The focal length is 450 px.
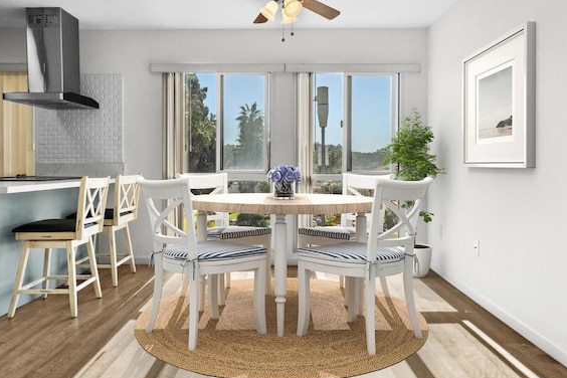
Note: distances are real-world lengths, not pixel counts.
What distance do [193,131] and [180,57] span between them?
2.53 feet

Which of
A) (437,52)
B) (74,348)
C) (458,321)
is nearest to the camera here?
(74,348)

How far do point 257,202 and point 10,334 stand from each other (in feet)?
5.46

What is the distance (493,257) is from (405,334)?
0.96 m

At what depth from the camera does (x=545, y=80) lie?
2.52 m

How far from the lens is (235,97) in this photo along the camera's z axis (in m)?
4.79

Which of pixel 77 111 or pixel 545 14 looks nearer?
pixel 545 14

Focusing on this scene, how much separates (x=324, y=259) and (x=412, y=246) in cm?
52

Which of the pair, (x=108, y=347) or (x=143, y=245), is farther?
(x=143, y=245)

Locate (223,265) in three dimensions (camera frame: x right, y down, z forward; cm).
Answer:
(-33, 42, 251)

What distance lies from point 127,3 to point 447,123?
3.04 metres

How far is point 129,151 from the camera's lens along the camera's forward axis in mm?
4741

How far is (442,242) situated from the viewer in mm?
4214

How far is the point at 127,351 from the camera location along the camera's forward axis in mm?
2419

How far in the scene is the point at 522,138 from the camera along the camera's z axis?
268cm

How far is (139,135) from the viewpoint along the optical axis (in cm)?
474

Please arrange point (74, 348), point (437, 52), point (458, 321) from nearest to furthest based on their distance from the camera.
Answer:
point (74, 348) → point (458, 321) → point (437, 52)

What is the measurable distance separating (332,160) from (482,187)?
173 cm

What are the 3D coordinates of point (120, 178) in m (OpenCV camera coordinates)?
(-1.34, -0.09, 3.71)

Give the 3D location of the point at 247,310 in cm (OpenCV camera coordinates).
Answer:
(-25, 84, 314)

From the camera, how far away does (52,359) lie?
2.33 meters

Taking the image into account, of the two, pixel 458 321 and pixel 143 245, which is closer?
pixel 458 321

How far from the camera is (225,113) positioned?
4788 millimetres
